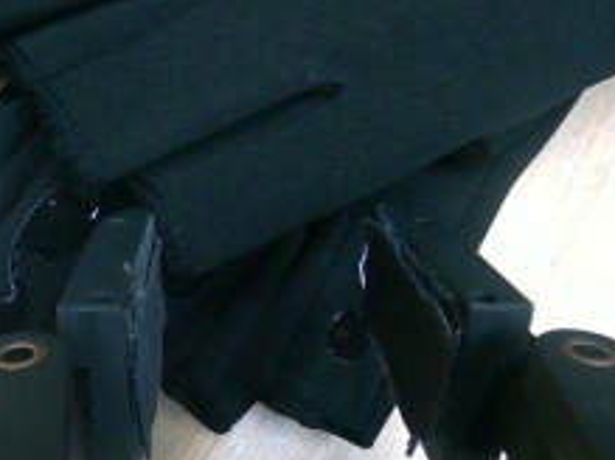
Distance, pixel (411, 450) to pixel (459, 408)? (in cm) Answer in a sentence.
The straight-line distance between pixel (411, 450) and pixel (459, 408) is 5.4 cm.
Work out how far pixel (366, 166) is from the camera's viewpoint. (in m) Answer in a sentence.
Pixel (366, 166) has a depth from the camera of 0.122 m.
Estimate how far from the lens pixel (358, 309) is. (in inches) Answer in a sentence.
Pixel (358, 309) is at a depth of 4.8 in.
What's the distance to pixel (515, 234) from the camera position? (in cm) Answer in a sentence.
The range from the camera to pixel (515, 234) is 15.7 cm.
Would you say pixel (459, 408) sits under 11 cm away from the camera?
Yes
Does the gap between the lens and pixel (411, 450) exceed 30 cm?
No
